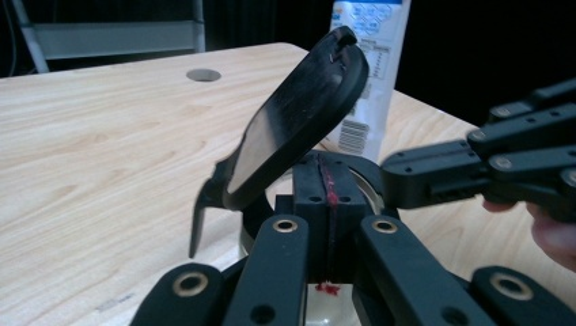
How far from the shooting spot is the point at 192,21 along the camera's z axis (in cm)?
156.1

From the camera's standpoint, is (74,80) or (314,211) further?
(74,80)

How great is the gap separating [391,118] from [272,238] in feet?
1.248

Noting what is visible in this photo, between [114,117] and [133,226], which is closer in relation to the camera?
[133,226]

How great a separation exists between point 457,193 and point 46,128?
35.1 cm

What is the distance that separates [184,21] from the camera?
5.054 ft

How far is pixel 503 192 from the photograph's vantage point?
12.2 cm

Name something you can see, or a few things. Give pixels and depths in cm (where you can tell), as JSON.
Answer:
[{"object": "collar", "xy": [367, 174], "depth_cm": 16.2}, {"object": "lid", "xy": [299, 116]}]

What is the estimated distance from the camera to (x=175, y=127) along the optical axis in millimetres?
319

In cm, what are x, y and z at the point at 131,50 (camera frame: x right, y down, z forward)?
(-78.5, -56.1, 146.2)

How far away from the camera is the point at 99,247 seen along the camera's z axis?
194mm

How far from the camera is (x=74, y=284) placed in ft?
0.569

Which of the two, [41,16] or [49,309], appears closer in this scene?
[49,309]

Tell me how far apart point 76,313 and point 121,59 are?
1609 mm

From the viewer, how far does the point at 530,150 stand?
0.133m

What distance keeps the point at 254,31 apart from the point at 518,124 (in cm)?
163.2

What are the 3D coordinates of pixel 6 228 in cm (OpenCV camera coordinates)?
(-18.9, 4.4, 19.6)

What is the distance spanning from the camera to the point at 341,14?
26.3 centimetres
